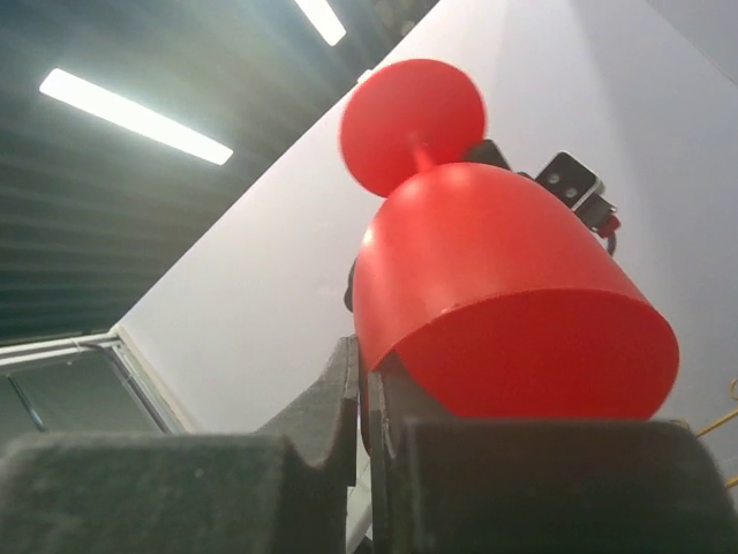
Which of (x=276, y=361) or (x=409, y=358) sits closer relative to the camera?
(x=409, y=358)

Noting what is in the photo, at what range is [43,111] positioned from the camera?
2374mm

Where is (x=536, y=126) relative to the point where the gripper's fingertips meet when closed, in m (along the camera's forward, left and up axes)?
(0.617, -0.258, 0.252)

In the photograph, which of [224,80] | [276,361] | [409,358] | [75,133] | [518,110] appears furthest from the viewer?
[224,80]

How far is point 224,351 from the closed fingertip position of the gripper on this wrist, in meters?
0.815

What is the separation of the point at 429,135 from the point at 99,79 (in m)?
2.587

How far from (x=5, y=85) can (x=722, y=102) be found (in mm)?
2607

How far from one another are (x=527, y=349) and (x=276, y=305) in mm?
798

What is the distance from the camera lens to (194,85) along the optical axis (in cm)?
271.6

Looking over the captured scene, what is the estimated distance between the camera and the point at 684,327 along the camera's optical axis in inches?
27.90

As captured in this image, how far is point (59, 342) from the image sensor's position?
0.862m

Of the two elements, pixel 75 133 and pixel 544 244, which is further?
pixel 75 133

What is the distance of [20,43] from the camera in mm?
2056

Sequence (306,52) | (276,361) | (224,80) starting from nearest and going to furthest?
(276,361), (224,80), (306,52)

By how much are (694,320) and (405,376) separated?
756 millimetres

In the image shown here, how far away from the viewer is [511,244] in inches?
4.50

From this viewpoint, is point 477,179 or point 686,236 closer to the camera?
point 477,179

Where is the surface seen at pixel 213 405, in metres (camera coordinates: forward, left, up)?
(0.919, 0.286, -0.237)

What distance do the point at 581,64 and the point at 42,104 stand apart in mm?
2491

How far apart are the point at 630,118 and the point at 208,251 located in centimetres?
72.7

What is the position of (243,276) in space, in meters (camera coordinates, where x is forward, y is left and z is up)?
(0.898, 0.224, 0.001)

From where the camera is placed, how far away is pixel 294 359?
34.40 inches

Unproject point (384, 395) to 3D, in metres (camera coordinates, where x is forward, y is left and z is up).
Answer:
(0.095, -0.003, -0.022)

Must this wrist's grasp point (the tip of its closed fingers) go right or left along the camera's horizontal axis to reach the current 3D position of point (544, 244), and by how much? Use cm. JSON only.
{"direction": "right", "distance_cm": 4.1}

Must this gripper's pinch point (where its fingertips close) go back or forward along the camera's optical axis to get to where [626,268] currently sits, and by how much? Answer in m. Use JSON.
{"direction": "forward", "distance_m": 0.581}

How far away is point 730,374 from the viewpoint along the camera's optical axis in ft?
2.271

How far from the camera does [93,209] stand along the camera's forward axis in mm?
3115
